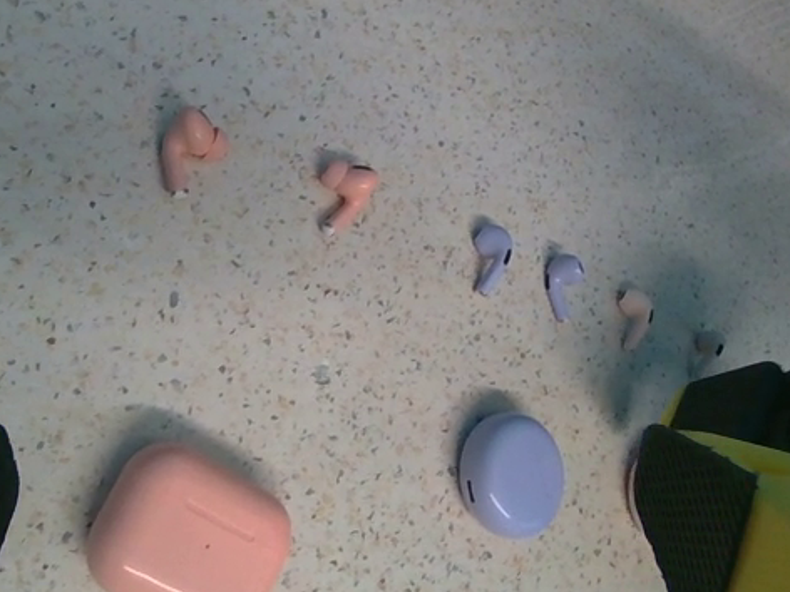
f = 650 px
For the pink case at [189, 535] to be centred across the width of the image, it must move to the right.
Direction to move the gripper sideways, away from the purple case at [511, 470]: left.
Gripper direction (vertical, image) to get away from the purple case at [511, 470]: up.
